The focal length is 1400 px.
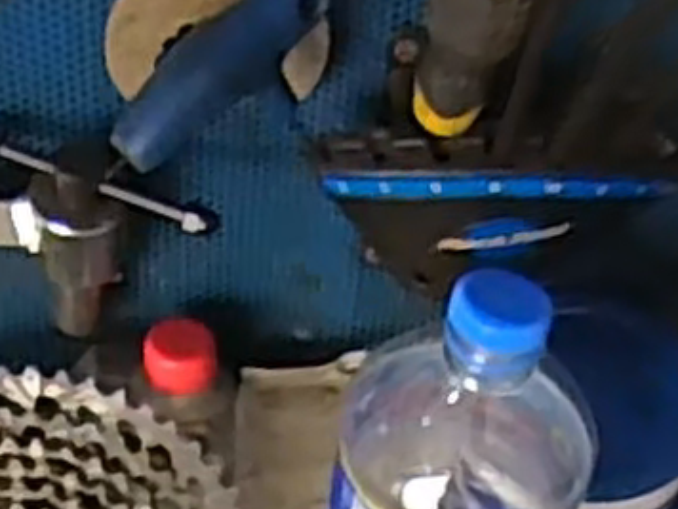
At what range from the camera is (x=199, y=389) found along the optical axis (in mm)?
579

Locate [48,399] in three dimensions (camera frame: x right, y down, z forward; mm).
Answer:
(-119, 59, 568)

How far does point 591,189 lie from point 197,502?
0.205m

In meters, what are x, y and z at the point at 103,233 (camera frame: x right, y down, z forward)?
(-0.089, -0.008, 0.528)

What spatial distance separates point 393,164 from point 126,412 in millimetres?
157

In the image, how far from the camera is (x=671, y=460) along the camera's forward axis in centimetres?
57.1

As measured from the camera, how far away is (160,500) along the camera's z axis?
1.875 feet

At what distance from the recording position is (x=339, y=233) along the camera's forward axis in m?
0.587

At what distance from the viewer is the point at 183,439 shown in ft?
1.876

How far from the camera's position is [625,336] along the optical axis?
58.3cm

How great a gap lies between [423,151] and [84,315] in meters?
0.162

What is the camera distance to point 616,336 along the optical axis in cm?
57.9

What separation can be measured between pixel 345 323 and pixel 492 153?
14.8 cm

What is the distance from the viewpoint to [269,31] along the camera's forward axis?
0.457m

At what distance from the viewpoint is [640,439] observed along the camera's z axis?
564mm

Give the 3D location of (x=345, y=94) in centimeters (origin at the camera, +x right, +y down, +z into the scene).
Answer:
(0.2, -5.9, 52.7)
